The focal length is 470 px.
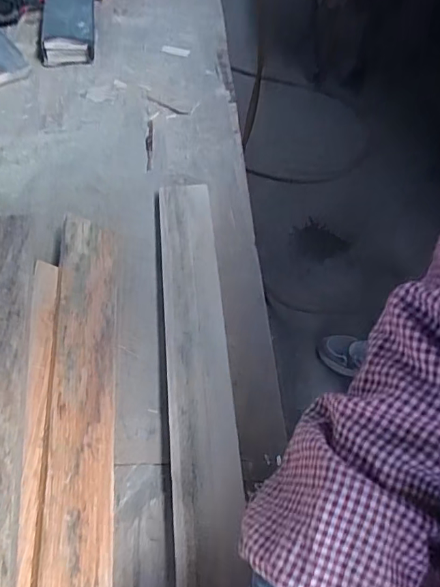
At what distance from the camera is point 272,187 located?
1.523 meters

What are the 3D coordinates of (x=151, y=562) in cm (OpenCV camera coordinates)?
(-5.5, 21.6, 33.6)

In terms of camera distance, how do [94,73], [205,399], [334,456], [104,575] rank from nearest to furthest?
1. [334,456]
2. [104,575]
3. [205,399]
4. [94,73]

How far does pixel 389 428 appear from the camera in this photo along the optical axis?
0.856 ft

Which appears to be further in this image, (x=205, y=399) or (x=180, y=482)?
(x=205, y=399)

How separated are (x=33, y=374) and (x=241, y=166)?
0.389 m

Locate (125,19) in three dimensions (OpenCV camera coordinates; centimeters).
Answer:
(-15.7, -41.0, 81.3)

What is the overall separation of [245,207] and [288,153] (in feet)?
3.606

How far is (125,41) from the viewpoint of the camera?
2.532 ft

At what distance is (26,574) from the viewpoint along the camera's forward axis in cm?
29.2

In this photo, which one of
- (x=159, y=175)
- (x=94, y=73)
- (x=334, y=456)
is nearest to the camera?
(x=334, y=456)

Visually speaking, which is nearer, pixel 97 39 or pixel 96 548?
pixel 96 548

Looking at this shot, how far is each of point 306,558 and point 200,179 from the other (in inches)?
18.82

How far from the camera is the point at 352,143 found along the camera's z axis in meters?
1.703

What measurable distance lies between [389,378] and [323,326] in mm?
955

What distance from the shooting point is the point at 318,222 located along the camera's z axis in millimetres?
1487

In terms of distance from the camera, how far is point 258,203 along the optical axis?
1477mm

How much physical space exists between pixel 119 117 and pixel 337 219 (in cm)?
95.9

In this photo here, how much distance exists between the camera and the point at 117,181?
60.6 centimetres

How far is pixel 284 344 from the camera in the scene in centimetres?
120.6

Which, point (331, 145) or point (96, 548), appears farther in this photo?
point (331, 145)

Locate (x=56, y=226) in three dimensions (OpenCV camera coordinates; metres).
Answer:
(-0.193, -0.073, 0.550)

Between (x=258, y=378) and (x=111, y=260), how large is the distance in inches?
7.91
